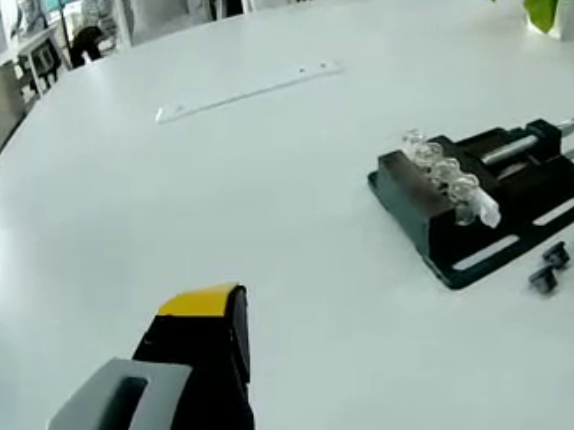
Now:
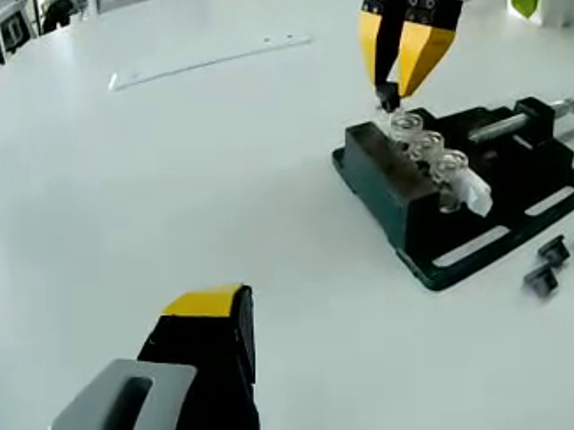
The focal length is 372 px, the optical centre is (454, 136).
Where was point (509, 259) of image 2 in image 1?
[518, 263]
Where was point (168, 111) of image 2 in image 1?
[215, 141]
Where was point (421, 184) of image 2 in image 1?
[441, 202]
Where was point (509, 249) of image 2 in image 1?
[518, 254]
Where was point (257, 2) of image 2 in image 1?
[290, 31]
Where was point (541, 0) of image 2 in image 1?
[558, 16]
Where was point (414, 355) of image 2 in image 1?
[434, 342]
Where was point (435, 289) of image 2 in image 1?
[454, 289]
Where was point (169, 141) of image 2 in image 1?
[220, 169]
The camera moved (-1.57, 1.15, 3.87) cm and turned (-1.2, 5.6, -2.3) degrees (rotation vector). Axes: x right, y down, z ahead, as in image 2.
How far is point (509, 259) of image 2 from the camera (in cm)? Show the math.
Match in image 1: (518, 263)
Lens distortion: too large to triangulate
Depth: about 20.3 cm
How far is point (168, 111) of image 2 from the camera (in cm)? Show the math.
Match in image 1: (215, 141)
Lens distortion: too large to triangulate
Depth: about 29.0 cm
